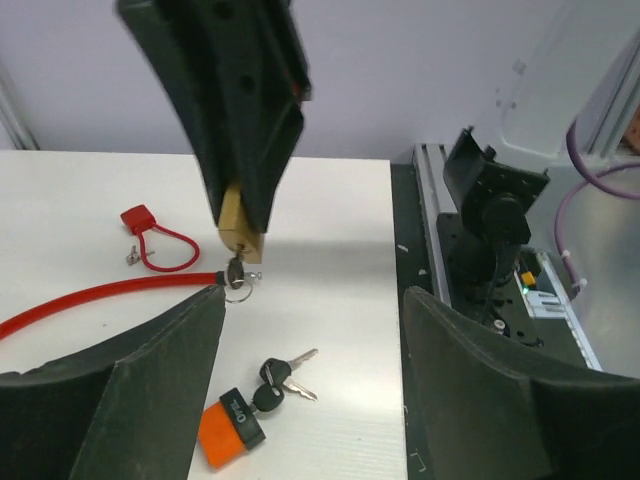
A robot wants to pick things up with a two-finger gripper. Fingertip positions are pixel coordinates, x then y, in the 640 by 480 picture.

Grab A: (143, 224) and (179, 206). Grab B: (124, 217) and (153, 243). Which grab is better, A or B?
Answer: B

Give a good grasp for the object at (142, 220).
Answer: [[123, 237], [162, 218]]

